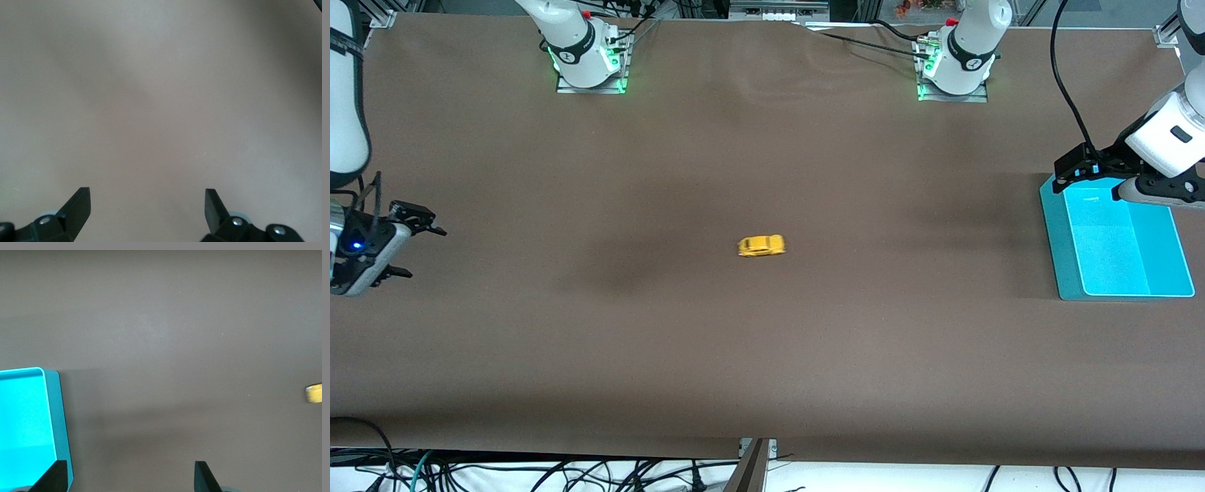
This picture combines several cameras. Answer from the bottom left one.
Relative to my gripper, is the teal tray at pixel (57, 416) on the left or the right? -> left
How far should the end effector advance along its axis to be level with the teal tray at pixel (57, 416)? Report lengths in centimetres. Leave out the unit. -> 33.7
